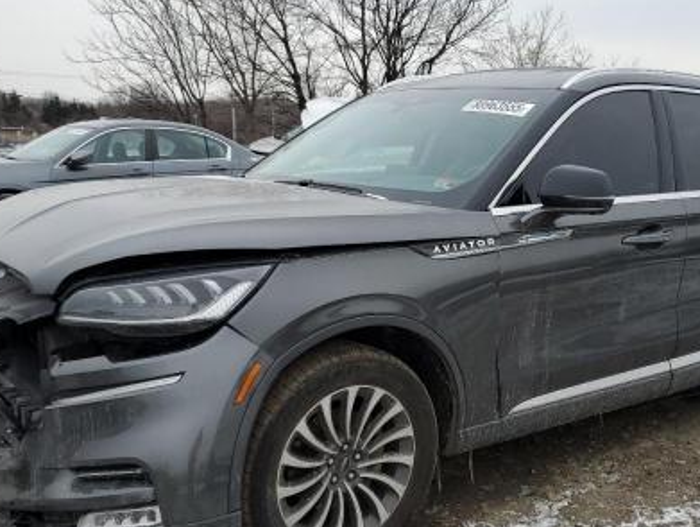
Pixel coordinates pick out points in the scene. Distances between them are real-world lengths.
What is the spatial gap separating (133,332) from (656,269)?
7.81ft

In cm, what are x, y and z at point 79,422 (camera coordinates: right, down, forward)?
(-78, 46, 245)

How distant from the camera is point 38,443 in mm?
2509

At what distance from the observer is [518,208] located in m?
3.21

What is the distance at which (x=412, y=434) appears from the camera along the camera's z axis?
9.60 feet

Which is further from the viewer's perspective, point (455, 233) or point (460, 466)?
point (460, 466)

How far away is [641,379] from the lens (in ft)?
12.3

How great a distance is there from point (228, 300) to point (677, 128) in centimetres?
254

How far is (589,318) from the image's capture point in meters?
3.45

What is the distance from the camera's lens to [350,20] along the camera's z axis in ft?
105

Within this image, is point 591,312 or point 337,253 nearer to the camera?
point 337,253

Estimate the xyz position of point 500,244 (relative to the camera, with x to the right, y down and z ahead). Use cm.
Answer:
(57, -7, 314)

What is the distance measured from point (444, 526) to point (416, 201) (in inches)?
50.6

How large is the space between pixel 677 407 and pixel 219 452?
3271 millimetres

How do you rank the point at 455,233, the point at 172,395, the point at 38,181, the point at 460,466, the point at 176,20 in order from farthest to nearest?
the point at 176,20, the point at 38,181, the point at 460,466, the point at 455,233, the point at 172,395

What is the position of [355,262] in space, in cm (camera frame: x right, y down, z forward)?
(2, 0, 280)

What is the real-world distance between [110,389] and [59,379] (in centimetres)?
16

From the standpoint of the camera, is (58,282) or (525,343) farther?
(525,343)

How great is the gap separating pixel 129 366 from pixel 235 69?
3125 centimetres

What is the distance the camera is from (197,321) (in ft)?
8.10

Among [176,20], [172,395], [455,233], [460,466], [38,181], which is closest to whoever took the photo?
[172,395]

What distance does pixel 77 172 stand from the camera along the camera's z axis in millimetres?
9407

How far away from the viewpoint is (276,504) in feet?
8.61
